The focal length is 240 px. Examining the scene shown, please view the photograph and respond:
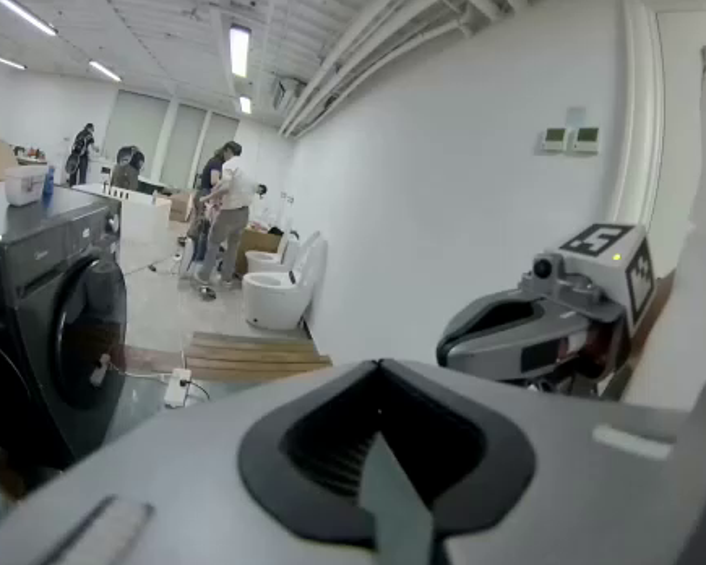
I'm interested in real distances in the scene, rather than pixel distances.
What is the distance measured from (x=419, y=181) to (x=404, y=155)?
0.288 meters

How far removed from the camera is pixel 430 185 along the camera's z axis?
1214 millimetres

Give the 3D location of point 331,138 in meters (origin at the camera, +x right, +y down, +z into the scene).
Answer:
(-0.287, -1.786, 2.729)

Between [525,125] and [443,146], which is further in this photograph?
[443,146]

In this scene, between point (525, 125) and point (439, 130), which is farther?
point (439, 130)

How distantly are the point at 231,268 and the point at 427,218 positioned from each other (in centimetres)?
251.6

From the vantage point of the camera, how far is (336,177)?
241.6 cm

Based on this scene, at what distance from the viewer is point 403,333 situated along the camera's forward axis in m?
1.308

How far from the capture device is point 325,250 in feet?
7.798

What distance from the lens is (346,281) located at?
77.02 inches

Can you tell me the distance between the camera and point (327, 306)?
2203 mm

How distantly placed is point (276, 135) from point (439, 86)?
462.1 centimetres

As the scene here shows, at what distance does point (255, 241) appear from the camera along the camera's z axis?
3.157 m

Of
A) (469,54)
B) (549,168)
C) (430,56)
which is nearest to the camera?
(549,168)

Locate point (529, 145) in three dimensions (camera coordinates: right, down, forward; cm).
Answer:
(68.0, -50.8, 70.8)

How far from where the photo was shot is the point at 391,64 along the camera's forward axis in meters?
1.696

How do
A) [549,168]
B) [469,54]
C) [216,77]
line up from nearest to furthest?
[549,168], [469,54], [216,77]

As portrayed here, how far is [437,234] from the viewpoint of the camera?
1.156m

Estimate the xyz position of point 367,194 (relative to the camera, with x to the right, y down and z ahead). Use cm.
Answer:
(11.1, -69.1, 182.3)

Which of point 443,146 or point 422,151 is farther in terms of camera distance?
point 422,151

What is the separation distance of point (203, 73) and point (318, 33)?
9.308 feet

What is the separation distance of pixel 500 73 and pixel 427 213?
2.630 ft

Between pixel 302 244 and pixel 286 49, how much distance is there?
2.403 m
